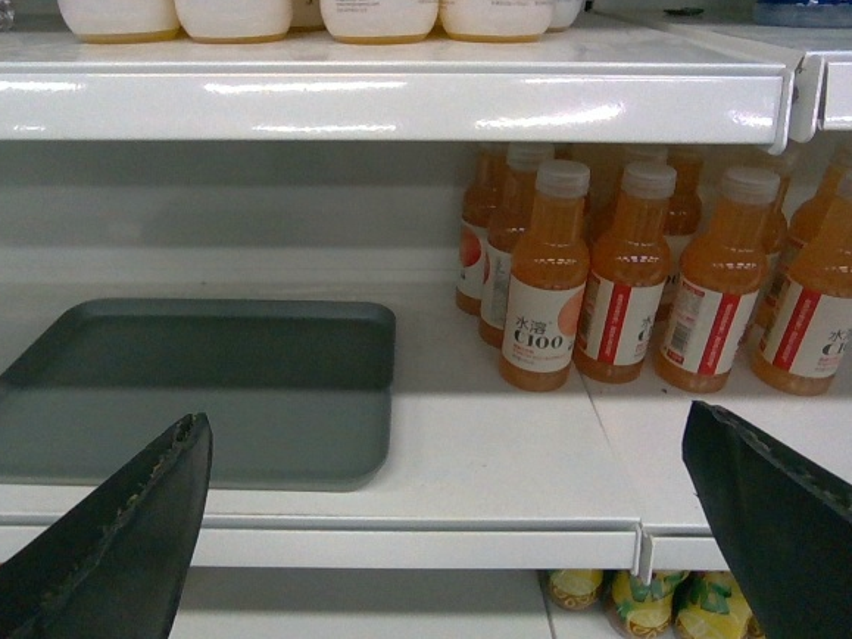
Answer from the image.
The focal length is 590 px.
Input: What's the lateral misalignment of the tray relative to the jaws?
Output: 3.2 inches left.
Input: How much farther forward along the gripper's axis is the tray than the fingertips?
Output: 11.1 inches.
